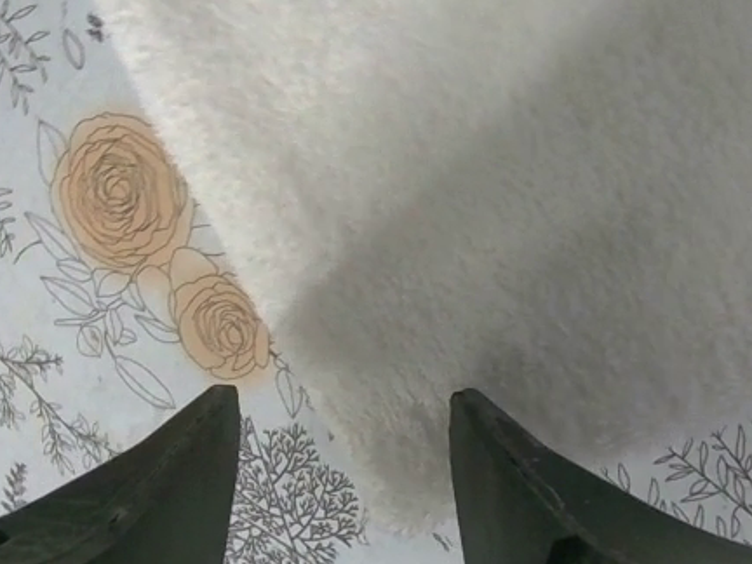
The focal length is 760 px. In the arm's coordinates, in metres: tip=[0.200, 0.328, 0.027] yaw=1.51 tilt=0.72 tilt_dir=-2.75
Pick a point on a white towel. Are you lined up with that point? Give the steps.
White towel: at (618, 141)
Spot straight below the gripper: (368, 375)
Error right in the image ≈ 0.047 m
Error up in the image ≈ 0.050 m
Image right, in the arm's axes = (cos(yaw), sin(yaw)) = (cos(1.51), sin(1.51)) = (0.061, 0.998)
Image up, in the arm's axes = (-sin(yaw), cos(yaw)) = (-0.998, 0.061)
Move = error right × image right + error up × image up = 0.047 × (0.061, 0.998) + 0.050 × (-0.998, 0.061) = (-0.047, 0.050) m
Target = tip + move = (0.200, 0.328) + (-0.047, 0.050) = (0.153, 0.378) m
Distance to move = √((-0.047)² + 0.050²) = 0.069 m
Lined up (within 0.02 m)? 0.069 ≥ 0.02, so no
